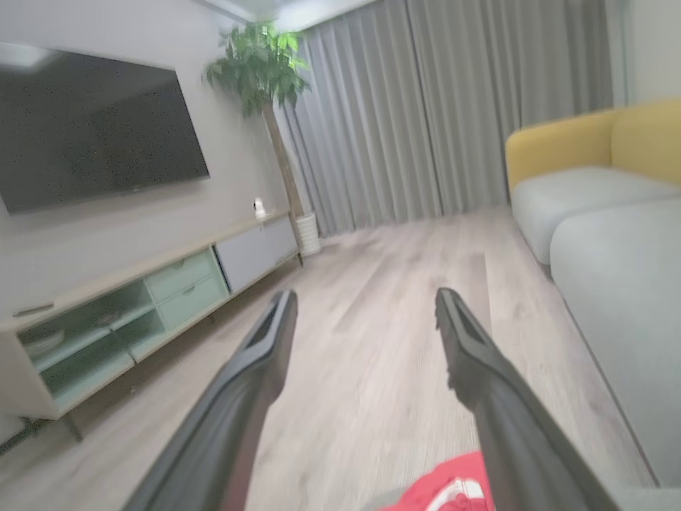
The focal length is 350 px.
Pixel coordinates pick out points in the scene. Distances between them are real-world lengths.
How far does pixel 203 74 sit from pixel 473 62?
227.8cm

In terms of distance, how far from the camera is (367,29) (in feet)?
10.781

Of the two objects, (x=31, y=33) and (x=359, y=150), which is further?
(x=359, y=150)

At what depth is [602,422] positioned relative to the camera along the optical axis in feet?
2.560

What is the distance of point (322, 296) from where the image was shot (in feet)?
7.143

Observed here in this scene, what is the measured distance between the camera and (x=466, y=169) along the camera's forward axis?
3.351m

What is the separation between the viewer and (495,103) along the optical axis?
10.207 feet

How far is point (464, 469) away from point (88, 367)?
5.523 feet

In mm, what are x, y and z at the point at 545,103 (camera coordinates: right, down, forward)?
(1819, -1357, 2982)

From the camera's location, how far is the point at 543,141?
229.8 cm

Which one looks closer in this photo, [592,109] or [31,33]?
[31,33]

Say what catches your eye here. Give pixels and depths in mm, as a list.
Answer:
- television (72, 121): 1747 mm
- plant (257, 63): 2728 mm

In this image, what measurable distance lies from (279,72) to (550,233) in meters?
2.438

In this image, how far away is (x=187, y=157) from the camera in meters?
2.374

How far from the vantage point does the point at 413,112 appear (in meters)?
3.360

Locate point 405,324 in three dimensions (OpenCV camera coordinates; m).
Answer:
(0.297, 0.315, 1.546)

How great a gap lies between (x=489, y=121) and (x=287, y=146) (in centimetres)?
205.6

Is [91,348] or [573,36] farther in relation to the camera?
[573,36]
